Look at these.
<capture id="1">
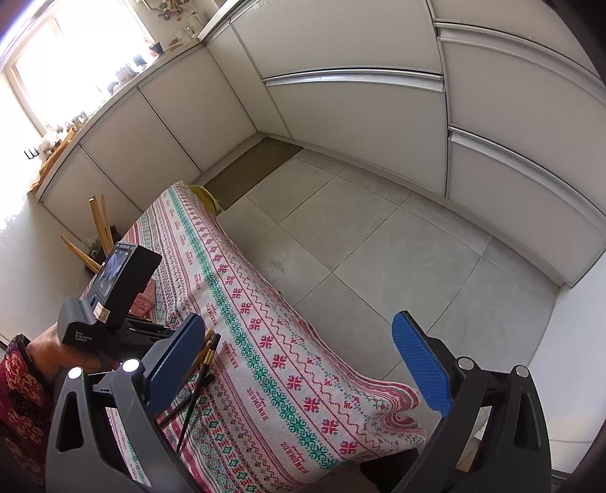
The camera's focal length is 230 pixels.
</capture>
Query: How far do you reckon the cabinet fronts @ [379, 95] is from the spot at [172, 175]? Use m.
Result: The vector from the cabinet fronts @ [379, 95] to the spot at [172, 175] has a length of 1.072 meters.
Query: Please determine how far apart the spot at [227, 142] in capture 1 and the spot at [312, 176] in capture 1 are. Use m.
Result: Measured in 3D, the distance from the spot at [227, 142] in capture 1 to the spot at [312, 176] in capture 1 is 0.611 meters.
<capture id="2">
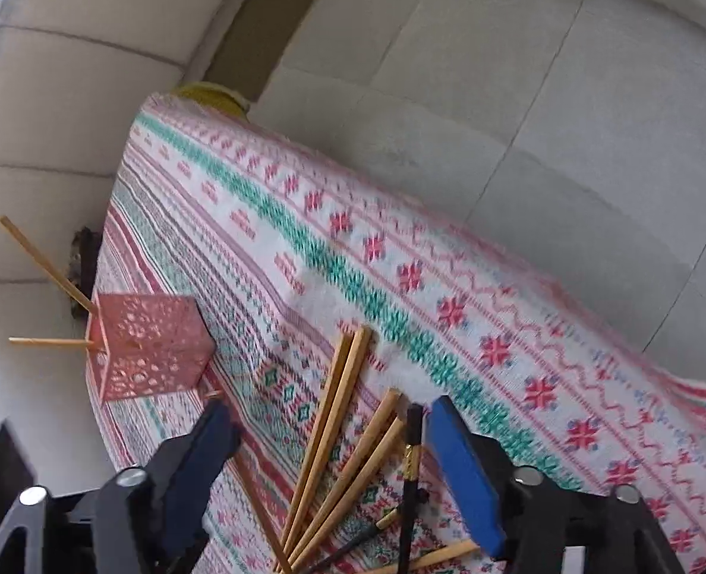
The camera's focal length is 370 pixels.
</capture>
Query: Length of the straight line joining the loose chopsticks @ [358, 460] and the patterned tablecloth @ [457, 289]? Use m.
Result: Measured point to point, the loose chopsticks @ [358, 460] and the patterned tablecloth @ [457, 289] are 0.111 meters apart.
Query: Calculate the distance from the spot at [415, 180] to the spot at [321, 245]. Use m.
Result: The spot at [415, 180] and the spot at [321, 245] are 0.362 meters apart.
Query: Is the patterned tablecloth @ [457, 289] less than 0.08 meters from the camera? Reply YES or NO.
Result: NO
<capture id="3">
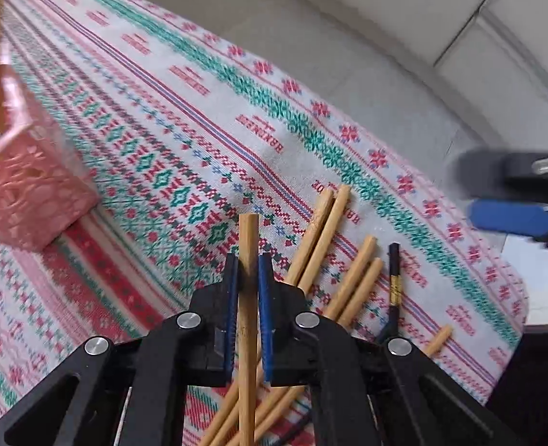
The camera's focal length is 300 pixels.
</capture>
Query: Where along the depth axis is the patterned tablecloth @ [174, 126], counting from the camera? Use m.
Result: Looking through the camera, the patterned tablecloth @ [174, 126] is about 0.175 meters away.
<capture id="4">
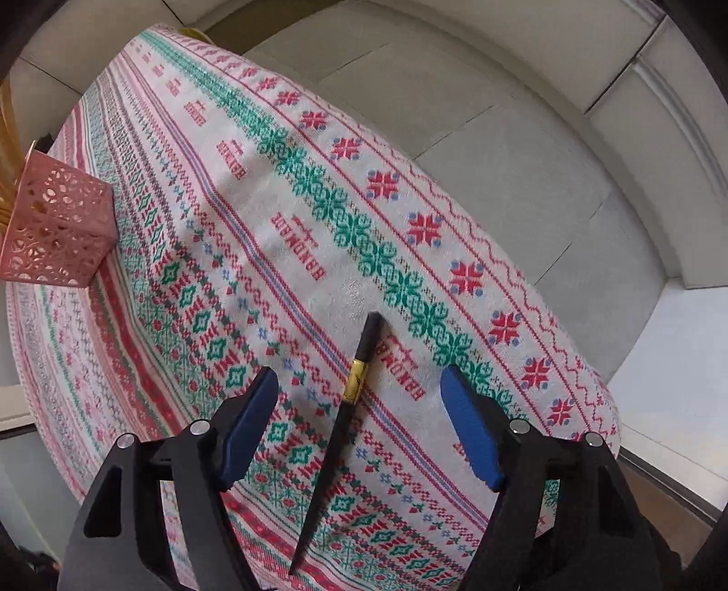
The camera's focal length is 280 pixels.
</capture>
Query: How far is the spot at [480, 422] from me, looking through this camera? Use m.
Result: In this image, the depth of the spot at [480, 422] is roughly 0.082 meters.
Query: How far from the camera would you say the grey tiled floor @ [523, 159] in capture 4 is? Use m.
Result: From where the picture was taken, the grey tiled floor @ [523, 159] in capture 4 is about 0.402 meters away.
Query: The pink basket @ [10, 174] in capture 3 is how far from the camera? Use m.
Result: Looking through the camera, the pink basket @ [10, 174] in capture 3 is about 0.080 meters away.
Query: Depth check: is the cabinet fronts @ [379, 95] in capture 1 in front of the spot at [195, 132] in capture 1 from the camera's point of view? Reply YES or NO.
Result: YES
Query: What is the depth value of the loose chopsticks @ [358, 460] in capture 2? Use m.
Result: From where the picture was taken, the loose chopsticks @ [358, 460] in capture 2 is about 0.193 meters away.
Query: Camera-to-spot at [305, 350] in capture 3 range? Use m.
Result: The depth of the spot at [305, 350] in capture 3 is 0.073 meters.
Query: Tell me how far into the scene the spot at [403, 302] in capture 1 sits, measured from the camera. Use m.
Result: Measured from the camera, the spot at [403, 302] in capture 1 is 0.496 meters away.
